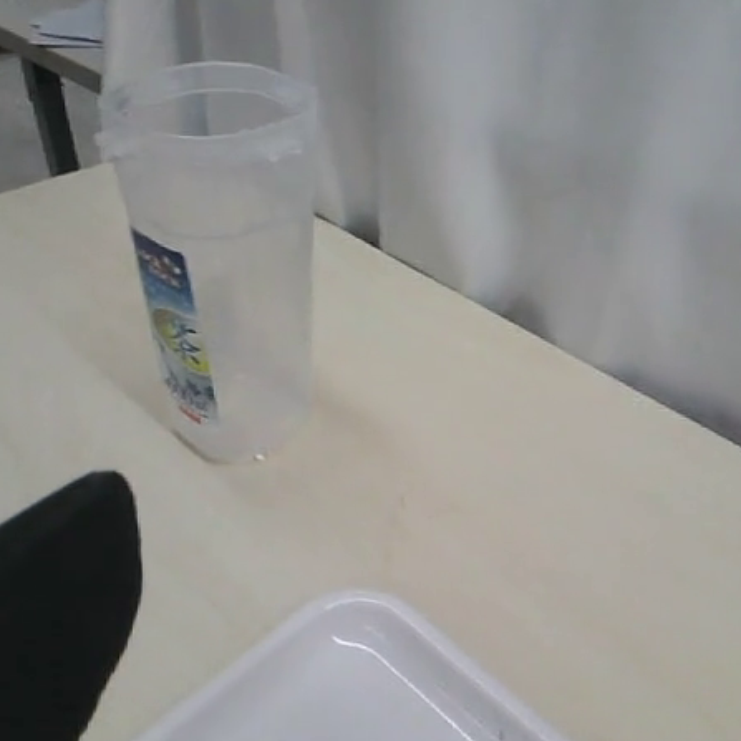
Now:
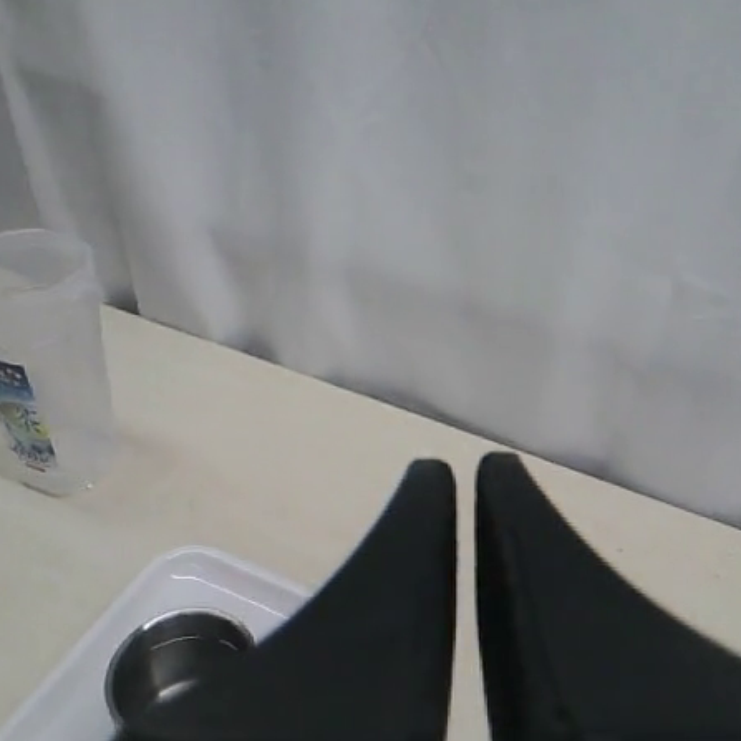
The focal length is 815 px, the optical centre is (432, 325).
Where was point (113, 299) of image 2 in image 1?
[351, 224]
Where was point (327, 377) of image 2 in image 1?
[616, 371]
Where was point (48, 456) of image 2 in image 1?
[207, 402]
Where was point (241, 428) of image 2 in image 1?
[481, 423]
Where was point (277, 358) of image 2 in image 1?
[548, 333]
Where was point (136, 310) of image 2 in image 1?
[376, 242]
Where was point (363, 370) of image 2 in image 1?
[678, 375]
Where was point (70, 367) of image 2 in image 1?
[254, 273]
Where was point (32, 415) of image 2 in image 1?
[190, 335]
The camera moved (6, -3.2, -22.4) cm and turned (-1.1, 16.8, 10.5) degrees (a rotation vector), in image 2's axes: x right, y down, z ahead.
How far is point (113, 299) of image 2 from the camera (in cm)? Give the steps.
Match in image 1: (351, 224)
Lens distortion: small
Corrected for the turn = (351, 224) rotated by (1.1, -16.8, -10.5) degrees = (75, 240)
Shift in y = 240 - 299 = -59 px
Pixels from centre = 240 - 325 = -85 px
Depth = (focal length · move down - pixels from centre · move ahead) / shift = (815 · (-3.2) - (-85) · (-22.4)) / (-59) = (-2608 - 1904) / (-59) = -4512 / (-59) = 76.5 cm
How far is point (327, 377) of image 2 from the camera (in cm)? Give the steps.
Match in image 1: (616, 371)
Lens distortion: small
Corrected for the turn = (616, 371) rotated by (1.1, -16.8, -10.5) degrees = (379, 343)
Shift in x = 379 - 327 = 52 px
Pixels from centre = 379 - 432 = -53 px
Depth = (focal length · move right - pixels from centre · move ahead) / shift = (815 · 6 - (-53) · (-22.4)) / 52 = (4890 - 1187.2) / 52 = 3702.8 / 52 = 71.2 cm
